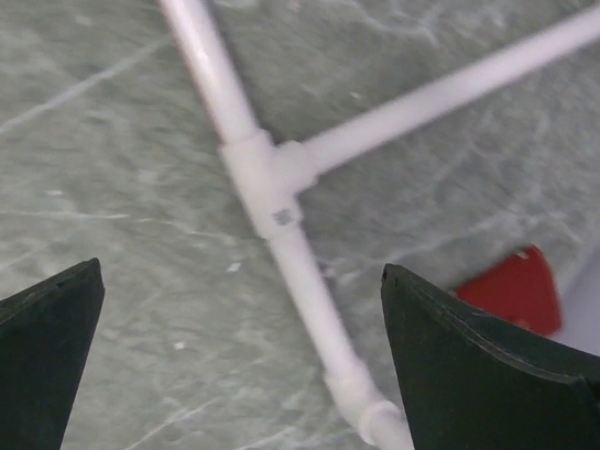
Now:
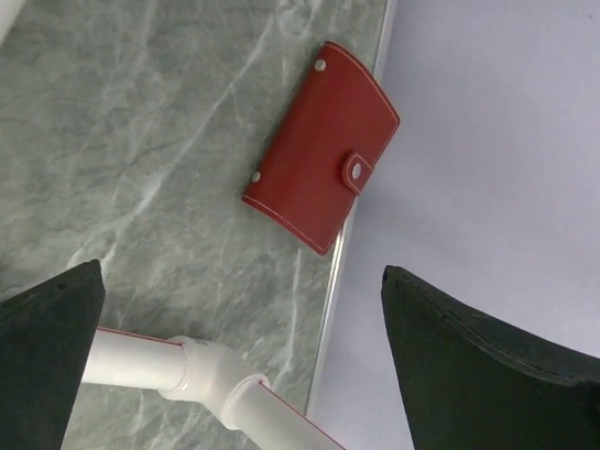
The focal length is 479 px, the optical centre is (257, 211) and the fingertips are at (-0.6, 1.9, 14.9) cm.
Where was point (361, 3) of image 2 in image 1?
[562, 241]
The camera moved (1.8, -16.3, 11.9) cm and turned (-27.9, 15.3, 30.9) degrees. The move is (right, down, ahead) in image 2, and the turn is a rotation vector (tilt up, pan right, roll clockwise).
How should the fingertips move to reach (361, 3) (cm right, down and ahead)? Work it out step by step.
Match in image 1: (562, 241)
Lens distortion: small
With the camera's turn undone = (562, 241) rotated by (27.9, -15.3, -30.9) degrees = (351, -126)
Disparity in y = -126 − 3 = -129 px
Pixels from centre = -126 − 211 = -337 px
Depth = (focal length × move down − pixels from centre × move ahead) / disparity = (479 × (-16.3) − (-337) × 11.9) / (-129) = (-7807.7 − (-4010.3)) / (-129) = -3797.4 / (-129) = 29.4 cm
Right of the camera = (x − centre x) × depth / focal length = (361 − 257) × 29.4 / 479 = 6.4 cm
Down from the camera = (y − centre y) × depth / focal length = (3 − 211) × 29.4 / 479 = -12.8 cm
Offset = (right, down, depth) − fingertips = (6.4, -12.8, 29.4) − (-0.6, 1.9, 14.9) = (7.0, -14.7, 14.5) cm
Would the fingertips close on that exact spot? no
